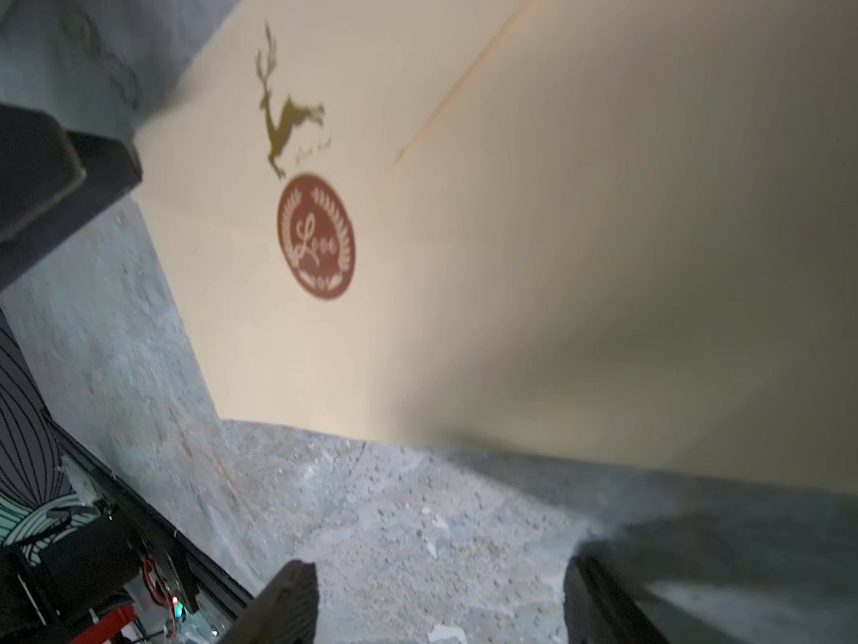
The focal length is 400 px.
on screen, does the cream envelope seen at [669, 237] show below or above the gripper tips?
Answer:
above
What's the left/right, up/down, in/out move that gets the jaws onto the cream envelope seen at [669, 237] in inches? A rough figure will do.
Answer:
1 right, 3 up and 0 forward
